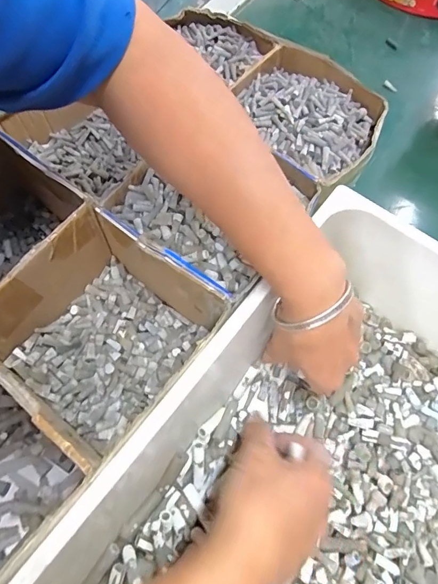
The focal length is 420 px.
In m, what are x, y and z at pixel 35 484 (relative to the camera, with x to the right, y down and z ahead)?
(-0.135, 0.134, 0.346)

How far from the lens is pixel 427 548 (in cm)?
33.6

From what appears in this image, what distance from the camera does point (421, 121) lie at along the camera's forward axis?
49.7 centimetres

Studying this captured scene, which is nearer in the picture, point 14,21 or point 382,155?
point 14,21

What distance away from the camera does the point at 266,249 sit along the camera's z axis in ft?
0.831

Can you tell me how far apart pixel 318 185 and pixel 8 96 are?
223 millimetres

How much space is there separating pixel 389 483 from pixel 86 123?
1.384 ft

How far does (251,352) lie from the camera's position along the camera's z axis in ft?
1.240

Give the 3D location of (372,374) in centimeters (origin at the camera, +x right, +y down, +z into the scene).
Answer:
(13.2, 6.4, 38.1)

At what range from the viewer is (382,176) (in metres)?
0.489

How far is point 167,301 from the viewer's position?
1.278 feet

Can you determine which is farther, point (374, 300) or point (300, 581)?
point (374, 300)

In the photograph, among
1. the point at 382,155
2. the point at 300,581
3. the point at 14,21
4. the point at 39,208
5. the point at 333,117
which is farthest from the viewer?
the point at 382,155

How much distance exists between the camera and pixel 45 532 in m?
0.242

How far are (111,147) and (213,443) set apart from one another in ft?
0.964

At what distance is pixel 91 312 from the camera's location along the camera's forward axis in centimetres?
38.3

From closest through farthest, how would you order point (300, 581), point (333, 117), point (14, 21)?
point (14, 21)
point (300, 581)
point (333, 117)

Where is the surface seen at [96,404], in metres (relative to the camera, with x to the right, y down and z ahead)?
(-0.094, 0.079, 0.348)

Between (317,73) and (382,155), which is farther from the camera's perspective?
(382,155)

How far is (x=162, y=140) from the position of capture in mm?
225

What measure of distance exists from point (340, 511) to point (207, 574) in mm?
141

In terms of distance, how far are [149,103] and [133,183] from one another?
0.123 m

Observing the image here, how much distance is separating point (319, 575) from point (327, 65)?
0.408m
